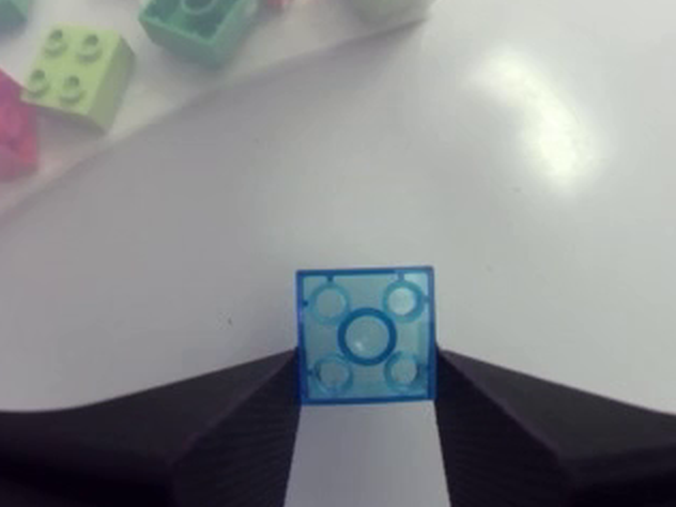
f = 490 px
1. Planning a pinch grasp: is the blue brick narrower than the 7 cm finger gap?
Yes
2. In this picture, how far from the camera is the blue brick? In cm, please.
10.5
